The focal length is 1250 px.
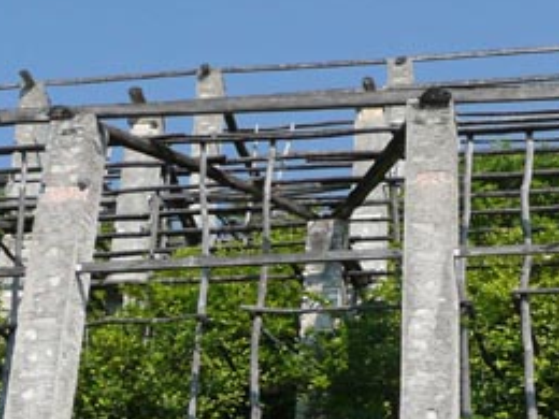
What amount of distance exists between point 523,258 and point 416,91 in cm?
302

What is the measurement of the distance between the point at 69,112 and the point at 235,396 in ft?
13.8

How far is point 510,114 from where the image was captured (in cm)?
2321

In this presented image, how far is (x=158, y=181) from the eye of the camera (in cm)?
2321

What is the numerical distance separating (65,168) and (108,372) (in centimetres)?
304

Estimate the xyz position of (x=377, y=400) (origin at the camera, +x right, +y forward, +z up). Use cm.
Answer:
(122, 1561, -239)

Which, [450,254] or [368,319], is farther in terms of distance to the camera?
[368,319]

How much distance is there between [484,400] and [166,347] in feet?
14.0

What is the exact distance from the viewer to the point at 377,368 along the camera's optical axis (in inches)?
610

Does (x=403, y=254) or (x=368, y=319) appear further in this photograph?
(x=368, y=319)

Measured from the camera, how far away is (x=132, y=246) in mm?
22487

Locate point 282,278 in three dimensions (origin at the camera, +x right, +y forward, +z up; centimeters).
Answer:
(5, 1773, -97)

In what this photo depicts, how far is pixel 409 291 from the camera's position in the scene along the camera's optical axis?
13.0m

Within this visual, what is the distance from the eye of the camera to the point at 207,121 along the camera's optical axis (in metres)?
25.8

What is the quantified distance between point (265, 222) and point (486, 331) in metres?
3.14

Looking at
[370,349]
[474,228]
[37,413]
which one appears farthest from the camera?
[474,228]

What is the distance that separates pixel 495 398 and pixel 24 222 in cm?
809

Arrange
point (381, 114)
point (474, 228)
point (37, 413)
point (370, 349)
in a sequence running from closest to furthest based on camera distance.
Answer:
point (37, 413)
point (370, 349)
point (474, 228)
point (381, 114)

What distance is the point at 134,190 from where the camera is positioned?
18.0m

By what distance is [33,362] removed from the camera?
13.5 meters

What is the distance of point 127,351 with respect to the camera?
16.5 m

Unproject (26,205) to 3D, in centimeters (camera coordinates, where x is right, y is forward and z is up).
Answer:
(-376, 1951, 6)

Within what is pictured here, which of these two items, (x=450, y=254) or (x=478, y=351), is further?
(x=478, y=351)
